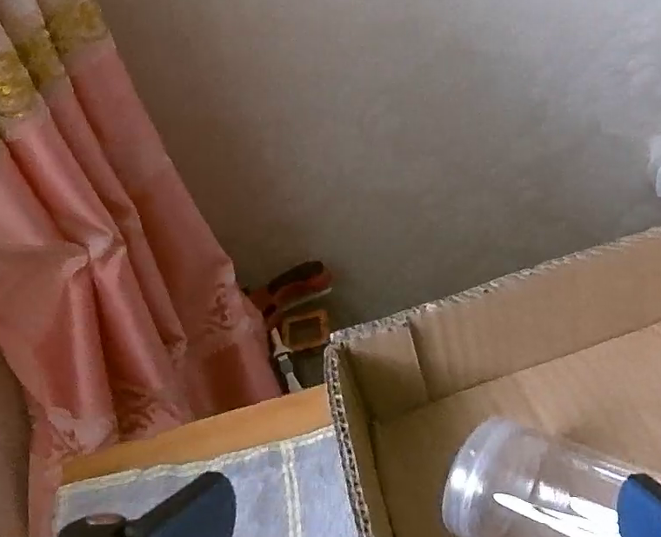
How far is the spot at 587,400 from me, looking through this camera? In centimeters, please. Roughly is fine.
~30 centimeters
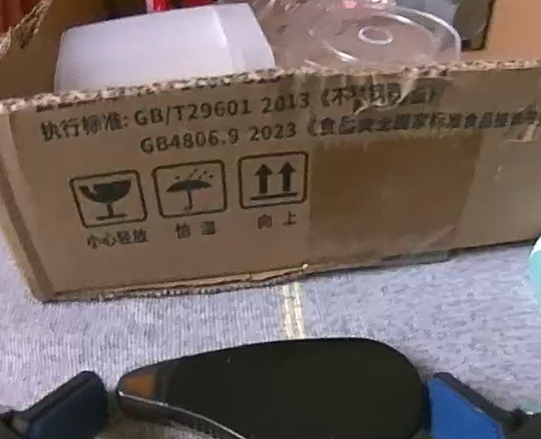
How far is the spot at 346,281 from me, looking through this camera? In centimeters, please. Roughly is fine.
~19 centimeters
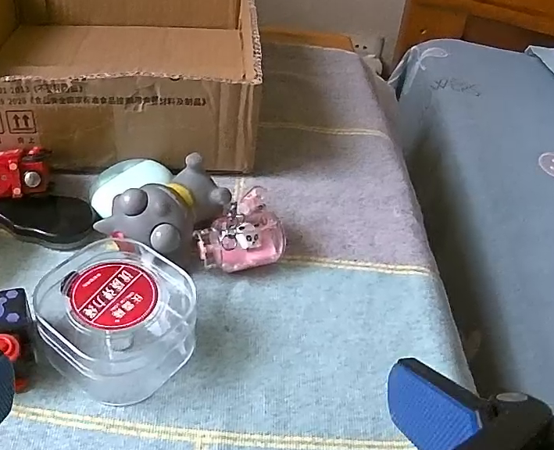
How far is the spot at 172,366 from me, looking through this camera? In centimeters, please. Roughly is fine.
~29 centimeters
